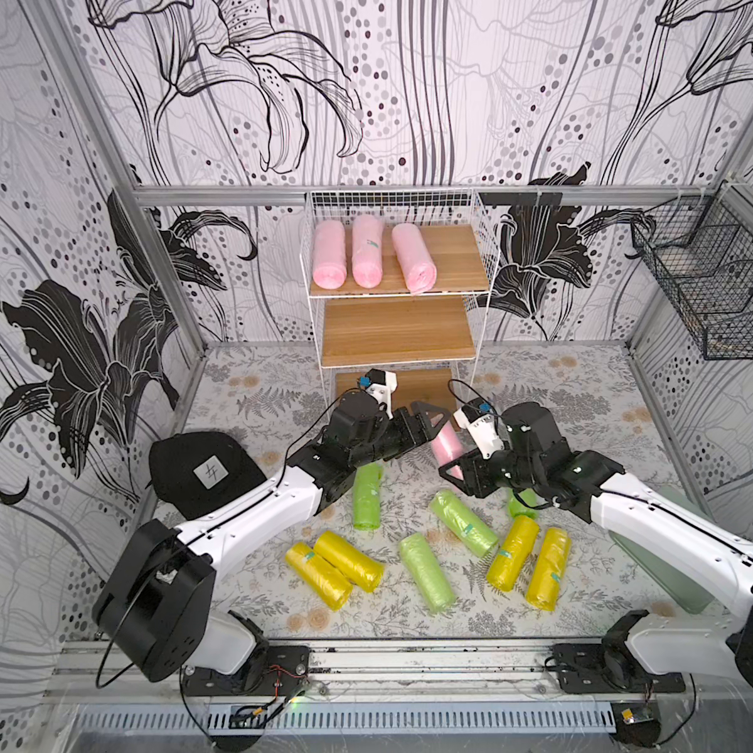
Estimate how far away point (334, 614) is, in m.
0.81
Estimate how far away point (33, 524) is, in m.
0.72
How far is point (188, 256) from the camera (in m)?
1.07
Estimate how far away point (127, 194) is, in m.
0.92
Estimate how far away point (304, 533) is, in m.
0.91
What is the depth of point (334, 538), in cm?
87.7
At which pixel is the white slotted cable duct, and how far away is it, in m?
(341, 717), 0.716 m
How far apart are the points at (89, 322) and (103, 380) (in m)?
0.12
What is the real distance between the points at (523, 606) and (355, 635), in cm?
30.1
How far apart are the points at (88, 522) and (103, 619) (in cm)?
48.8
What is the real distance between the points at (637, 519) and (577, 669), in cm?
38.6
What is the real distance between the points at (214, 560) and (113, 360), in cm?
63.0
